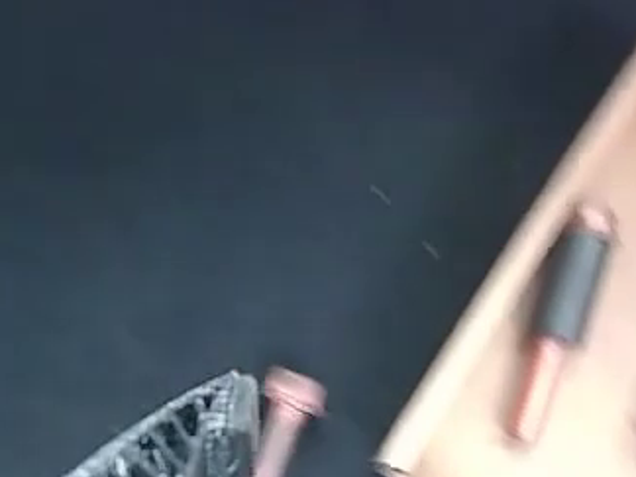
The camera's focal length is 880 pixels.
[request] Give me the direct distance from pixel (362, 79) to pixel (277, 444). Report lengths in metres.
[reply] ~0.125 metres
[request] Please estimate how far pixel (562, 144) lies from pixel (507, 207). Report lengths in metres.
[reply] ~0.029 metres
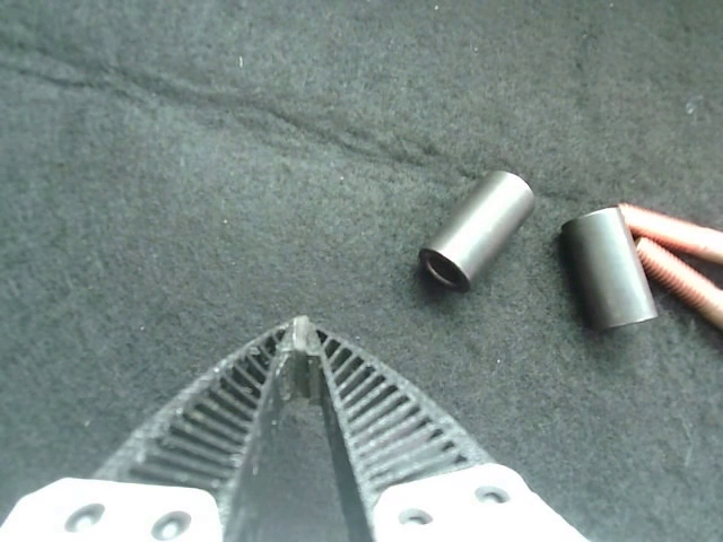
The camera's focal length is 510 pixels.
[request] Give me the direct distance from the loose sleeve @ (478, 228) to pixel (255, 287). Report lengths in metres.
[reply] ~0.061 metres
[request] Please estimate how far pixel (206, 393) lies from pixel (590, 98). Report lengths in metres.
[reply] ~0.151 metres
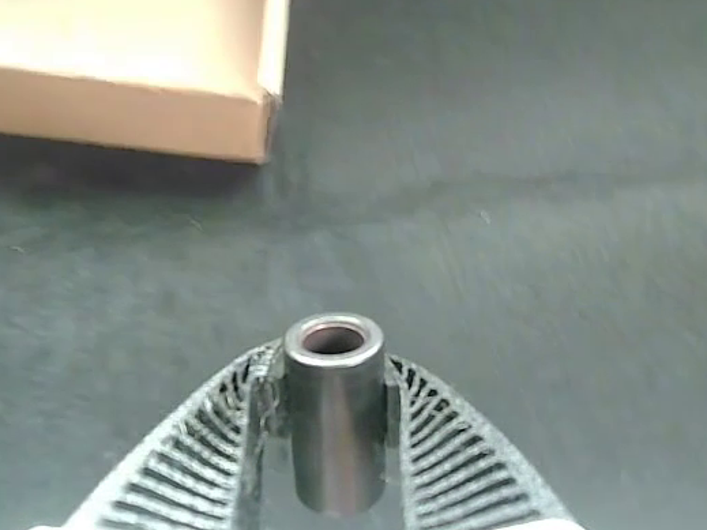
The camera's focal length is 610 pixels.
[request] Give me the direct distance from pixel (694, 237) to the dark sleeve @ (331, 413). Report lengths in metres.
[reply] ~0.228 metres
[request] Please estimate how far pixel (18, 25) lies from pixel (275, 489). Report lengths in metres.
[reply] ~0.216 metres
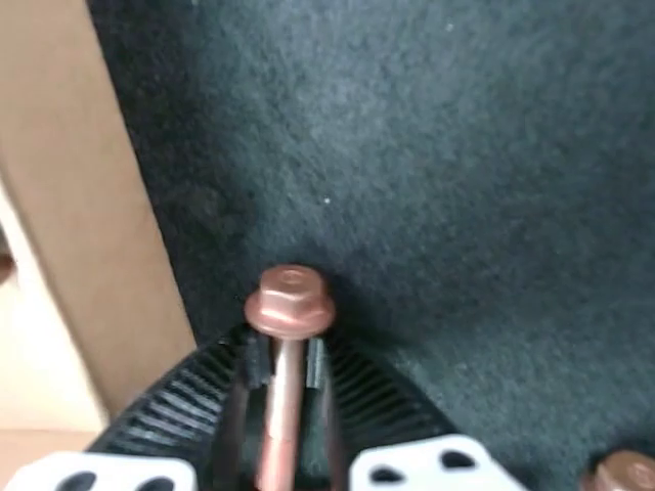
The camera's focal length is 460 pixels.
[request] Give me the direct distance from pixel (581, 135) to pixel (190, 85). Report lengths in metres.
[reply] ~0.096 metres
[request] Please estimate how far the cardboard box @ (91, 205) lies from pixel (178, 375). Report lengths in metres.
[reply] ~0.047 metres
